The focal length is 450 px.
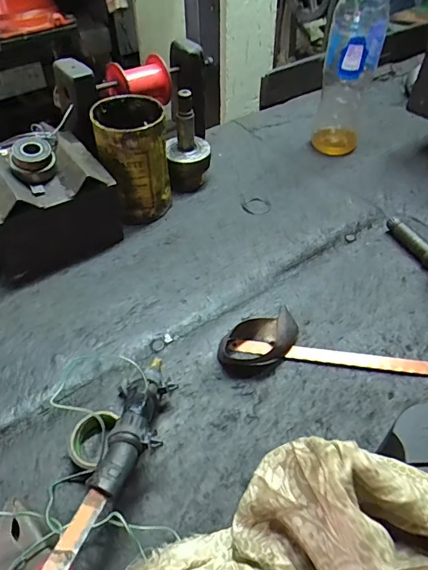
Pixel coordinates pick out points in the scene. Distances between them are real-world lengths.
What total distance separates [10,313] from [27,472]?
0.154m

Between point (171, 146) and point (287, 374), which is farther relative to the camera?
point (171, 146)

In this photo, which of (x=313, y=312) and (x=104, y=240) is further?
(x=104, y=240)

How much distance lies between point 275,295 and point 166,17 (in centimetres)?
81.0

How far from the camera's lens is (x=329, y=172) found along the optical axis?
0.590m

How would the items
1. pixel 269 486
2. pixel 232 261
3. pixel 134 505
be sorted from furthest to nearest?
pixel 232 261 → pixel 134 505 → pixel 269 486

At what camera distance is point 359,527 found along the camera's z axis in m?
0.214

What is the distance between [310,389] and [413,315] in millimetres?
126

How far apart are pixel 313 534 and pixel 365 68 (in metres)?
0.521

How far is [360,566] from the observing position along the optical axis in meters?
0.210

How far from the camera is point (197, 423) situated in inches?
13.22

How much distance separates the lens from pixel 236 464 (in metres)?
0.316

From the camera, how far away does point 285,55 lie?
105.4 cm

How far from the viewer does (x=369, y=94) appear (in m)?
0.782

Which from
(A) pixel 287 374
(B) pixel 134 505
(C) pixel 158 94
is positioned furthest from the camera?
(C) pixel 158 94

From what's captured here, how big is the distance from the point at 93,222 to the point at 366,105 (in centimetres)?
53.1

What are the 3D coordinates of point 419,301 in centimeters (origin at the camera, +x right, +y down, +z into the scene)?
(18.9, 1.5, 41.9)

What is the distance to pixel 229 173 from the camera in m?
0.577

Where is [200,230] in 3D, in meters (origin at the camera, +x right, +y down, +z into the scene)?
(-0.014, -0.059, 0.493)

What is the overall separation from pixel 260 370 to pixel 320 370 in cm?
5.0

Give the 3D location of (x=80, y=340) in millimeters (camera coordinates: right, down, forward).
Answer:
(-116, 48, 386)

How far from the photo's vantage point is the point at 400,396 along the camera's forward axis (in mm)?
355

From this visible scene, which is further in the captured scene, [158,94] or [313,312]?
[158,94]
